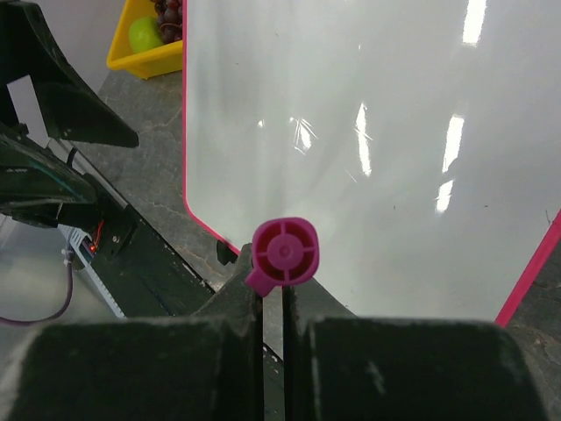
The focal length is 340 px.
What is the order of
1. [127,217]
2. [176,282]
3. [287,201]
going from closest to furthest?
[287,201] < [176,282] < [127,217]

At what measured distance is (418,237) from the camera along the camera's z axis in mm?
219

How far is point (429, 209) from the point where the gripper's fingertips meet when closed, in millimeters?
113

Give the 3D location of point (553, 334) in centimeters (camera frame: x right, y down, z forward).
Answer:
(19.9, 8.9, 24.5)

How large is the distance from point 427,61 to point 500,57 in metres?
0.035

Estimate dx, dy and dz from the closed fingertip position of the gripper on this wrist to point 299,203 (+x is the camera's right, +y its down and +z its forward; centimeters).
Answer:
(1.9, -2.4, 13.9)

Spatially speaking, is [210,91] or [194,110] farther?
[194,110]

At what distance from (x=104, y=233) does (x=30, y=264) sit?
0.250 meters

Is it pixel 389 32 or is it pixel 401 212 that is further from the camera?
pixel 401 212

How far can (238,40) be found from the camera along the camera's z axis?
11.20 inches

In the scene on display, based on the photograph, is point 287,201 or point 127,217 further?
point 127,217

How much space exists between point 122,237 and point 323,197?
0.369 metres

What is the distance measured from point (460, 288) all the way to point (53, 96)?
32.7 centimetres

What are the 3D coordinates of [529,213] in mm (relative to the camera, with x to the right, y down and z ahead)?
(128, 1, 173)

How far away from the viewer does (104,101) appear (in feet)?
2.197

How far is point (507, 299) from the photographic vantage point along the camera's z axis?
19.1cm

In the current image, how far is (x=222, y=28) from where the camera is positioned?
0.292 m

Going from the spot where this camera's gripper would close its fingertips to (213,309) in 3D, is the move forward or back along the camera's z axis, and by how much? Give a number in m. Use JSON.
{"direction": "back", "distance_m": 0.062}

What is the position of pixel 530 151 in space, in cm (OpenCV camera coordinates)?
(12.3, -2.9, 16.6)

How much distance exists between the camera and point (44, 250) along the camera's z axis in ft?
2.108

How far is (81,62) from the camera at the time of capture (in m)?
0.718

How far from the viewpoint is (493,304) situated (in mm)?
197

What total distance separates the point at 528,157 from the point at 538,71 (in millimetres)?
40

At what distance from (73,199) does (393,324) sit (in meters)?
0.235

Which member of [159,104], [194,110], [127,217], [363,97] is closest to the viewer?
[363,97]

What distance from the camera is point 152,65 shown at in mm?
549

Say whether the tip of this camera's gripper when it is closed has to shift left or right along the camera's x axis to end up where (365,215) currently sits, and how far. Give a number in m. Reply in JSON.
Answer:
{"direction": "right", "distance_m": 0.064}
